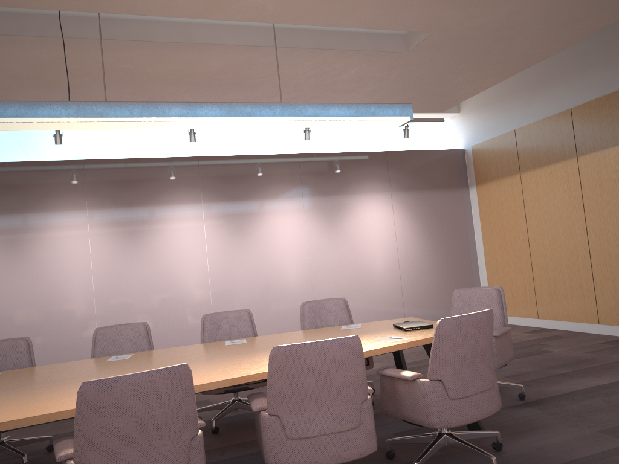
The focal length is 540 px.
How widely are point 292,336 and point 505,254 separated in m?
5.41

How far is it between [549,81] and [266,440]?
682cm

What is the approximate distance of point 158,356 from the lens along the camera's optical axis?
4039mm

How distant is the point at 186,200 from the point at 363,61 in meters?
3.82

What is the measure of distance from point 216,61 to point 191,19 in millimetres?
454

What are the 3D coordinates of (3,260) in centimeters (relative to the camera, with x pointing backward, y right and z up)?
(-688, -393, -37)

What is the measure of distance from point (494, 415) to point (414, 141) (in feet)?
20.1

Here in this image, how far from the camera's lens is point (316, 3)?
12.0 ft

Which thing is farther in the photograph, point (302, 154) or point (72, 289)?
point (302, 154)

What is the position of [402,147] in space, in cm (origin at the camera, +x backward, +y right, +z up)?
(-941, 163, 149)

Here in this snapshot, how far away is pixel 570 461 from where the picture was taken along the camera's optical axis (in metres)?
3.21

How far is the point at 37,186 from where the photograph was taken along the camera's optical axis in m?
7.09

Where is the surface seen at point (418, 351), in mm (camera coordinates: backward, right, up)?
(-7141, 1454, -1598)

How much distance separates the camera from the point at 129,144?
785 cm

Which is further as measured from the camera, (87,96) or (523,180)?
(523,180)

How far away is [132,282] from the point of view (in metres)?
7.38

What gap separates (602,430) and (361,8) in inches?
132

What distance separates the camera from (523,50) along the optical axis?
4.99 m

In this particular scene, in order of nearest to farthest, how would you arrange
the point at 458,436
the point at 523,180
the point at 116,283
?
the point at 458,436 → the point at 116,283 → the point at 523,180

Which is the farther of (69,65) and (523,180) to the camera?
(523,180)

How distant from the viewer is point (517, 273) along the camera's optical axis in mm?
8432

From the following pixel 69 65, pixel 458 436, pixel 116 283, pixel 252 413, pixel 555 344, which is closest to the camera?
pixel 458 436

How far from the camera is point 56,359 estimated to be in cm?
699
